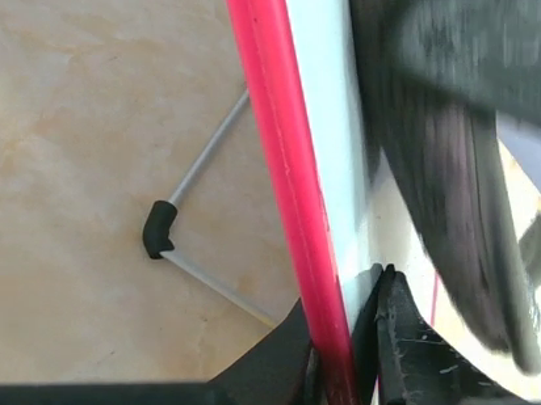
Measured point to point, the surface at (221, 9) and the surface at (528, 327) are 11.6 in apart.
Taking depth into account, the surface at (135, 308) and the surface at (219, 321) are 1.5 in apart.
Seen from the camera, the surface at (135, 308) lies further off than the surface at (428, 218) by about 4.6 in.
From where the picture was taken, the surface at (196, 367) is about 9.2 in away.
The range from the camera to the surface at (528, 327) is 4.7 in.
In camera coordinates, the surface at (221, 9) has a depth of 14.2 in.
